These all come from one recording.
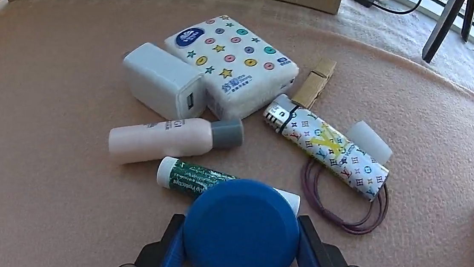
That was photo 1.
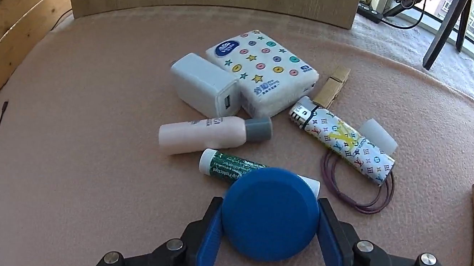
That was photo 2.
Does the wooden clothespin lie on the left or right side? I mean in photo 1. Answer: Right
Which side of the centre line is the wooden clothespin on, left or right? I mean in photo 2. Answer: Right
